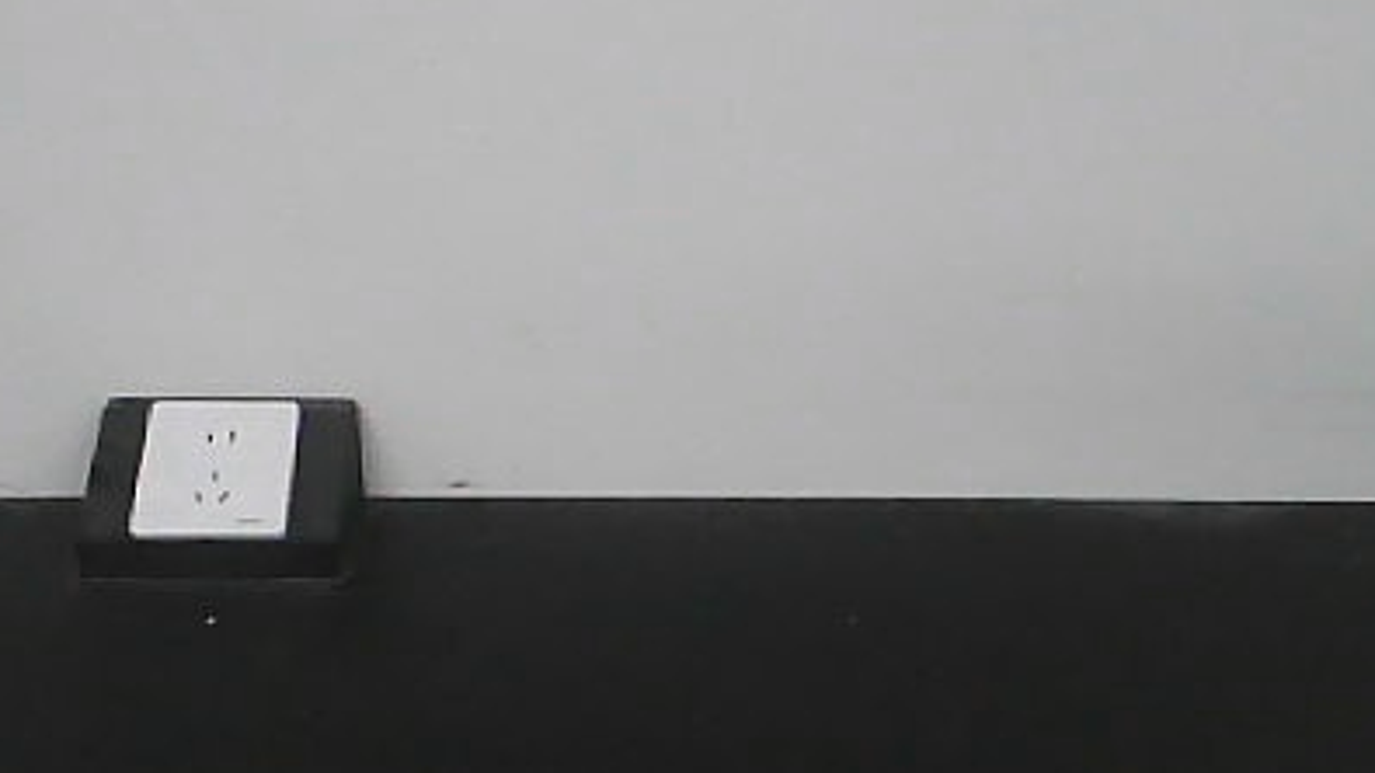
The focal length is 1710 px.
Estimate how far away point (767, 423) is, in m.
1.028
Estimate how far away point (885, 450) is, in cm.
103.3
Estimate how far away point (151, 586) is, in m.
0.960
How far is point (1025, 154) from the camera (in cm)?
95.3
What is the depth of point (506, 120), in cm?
95.1
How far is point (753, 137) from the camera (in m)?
0.952
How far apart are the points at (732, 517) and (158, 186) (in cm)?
38.9
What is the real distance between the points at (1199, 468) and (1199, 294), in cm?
11.4
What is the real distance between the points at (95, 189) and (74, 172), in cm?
1.5
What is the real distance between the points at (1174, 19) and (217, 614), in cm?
61.6
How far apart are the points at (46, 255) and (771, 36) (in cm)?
43.0
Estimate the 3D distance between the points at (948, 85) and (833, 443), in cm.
22.7
